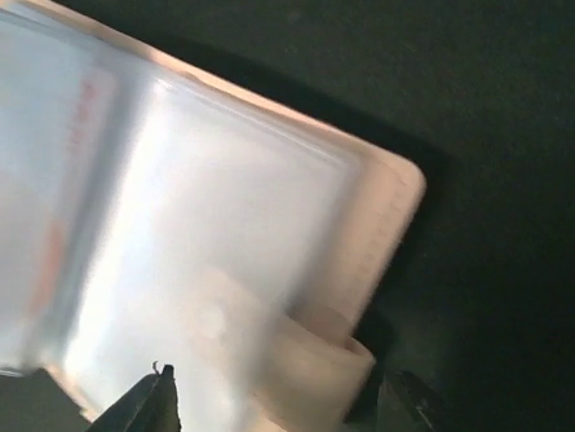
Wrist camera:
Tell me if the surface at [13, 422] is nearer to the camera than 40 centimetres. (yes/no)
yes

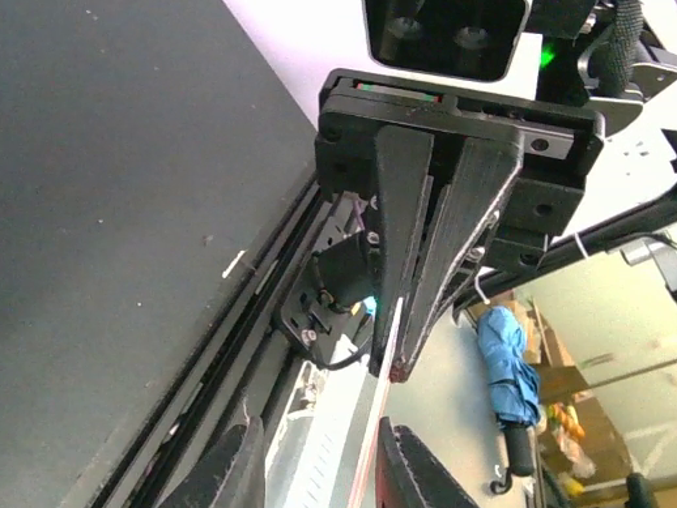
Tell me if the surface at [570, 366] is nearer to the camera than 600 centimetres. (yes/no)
yes

